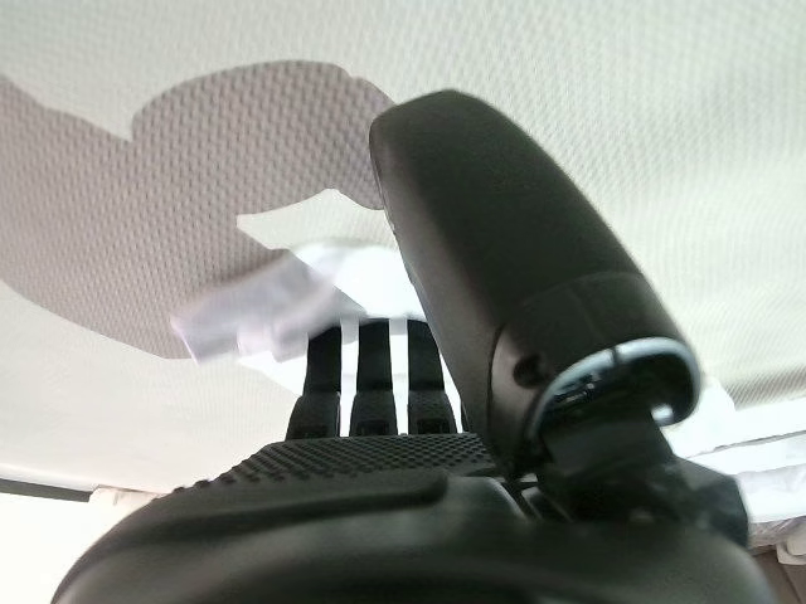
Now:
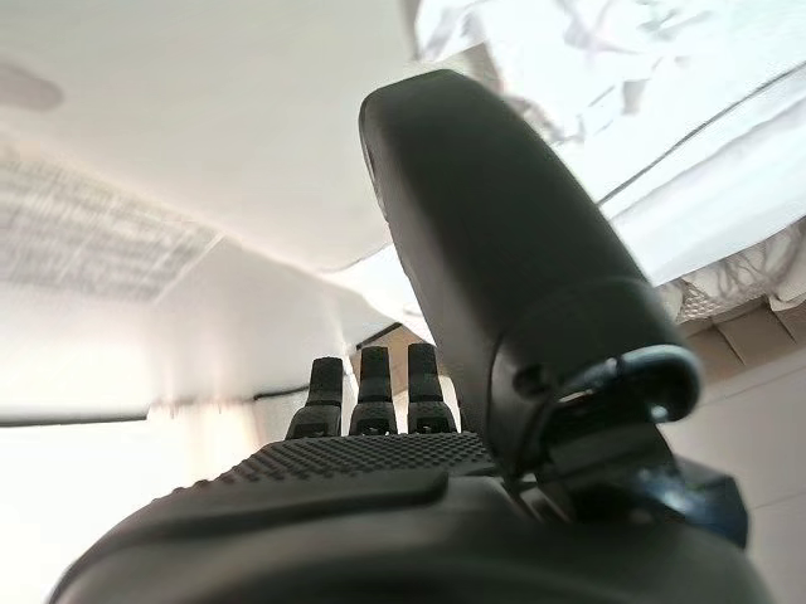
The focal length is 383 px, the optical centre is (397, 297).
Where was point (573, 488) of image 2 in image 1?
on the gripper
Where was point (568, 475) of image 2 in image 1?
on the gripper
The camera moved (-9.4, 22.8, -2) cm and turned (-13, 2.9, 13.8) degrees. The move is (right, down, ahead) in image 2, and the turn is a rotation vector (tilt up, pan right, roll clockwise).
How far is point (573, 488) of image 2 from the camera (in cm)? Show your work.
Match in image 1: it moves with the camera, so can't triangulate
Estimated depth ≈ 4.7 cm
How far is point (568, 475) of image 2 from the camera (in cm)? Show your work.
Match in image 1: it moves with the camera, so can't triangulate
Estimated depth ≈ 4.7 cm
